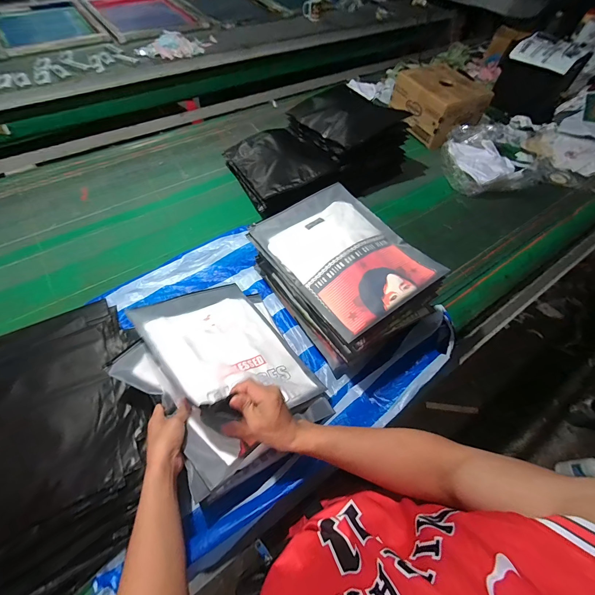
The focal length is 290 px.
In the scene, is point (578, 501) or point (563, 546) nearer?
point (563, 546)

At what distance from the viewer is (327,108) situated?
938 mm

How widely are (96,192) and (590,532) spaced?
1233 millimetres

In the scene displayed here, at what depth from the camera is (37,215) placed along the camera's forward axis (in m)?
0.88

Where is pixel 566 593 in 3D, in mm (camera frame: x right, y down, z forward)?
(169, 186, 183)

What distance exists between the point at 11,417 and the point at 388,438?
0.69 meters

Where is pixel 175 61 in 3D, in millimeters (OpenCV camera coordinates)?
(-634, -1230, 1519)

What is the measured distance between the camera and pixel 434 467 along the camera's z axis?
37.9cm

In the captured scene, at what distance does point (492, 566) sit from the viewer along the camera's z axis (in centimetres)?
22.0

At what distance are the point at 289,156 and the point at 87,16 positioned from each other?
1.98 metres

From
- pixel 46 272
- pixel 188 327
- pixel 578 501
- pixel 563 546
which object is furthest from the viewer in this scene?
pixel 46 272

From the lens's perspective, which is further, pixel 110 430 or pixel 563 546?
pixel 110 430

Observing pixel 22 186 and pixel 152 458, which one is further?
pixel 22 186

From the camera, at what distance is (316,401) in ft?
1.84

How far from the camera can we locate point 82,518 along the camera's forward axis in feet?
1.50

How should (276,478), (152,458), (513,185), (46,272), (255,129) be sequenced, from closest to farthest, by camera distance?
(152,458), (276,478), (46,272), (513,185), (255,129)

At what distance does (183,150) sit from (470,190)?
1.01 metres

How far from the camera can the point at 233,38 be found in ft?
5.69

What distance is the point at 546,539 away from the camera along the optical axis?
21.7 cm

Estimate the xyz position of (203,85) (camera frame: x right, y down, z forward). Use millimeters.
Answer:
(-534, -1209, 1657)

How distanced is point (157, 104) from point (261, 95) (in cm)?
66.7

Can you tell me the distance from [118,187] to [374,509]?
3.628 feet

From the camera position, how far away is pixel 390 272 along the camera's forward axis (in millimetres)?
552
